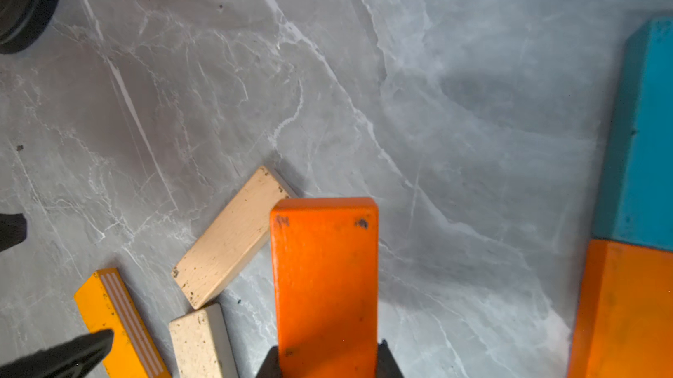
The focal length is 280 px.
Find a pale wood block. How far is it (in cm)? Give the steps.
Position in the image: (234, 237)
Opposite edges: (185, 295), (283, 181)
Size in pixels = √((283 − 185)² + (295 − 181)²) = 150 px
Real size ≈ 9.1 cm
Distance = focal length × real size / size in pixels = 280 × 9.1 / 150 = 17.0 cm
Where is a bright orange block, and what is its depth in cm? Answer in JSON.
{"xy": [135, 366], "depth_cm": 18.1}
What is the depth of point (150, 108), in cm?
20.9
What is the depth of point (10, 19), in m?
0.237
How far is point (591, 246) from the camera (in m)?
0.127
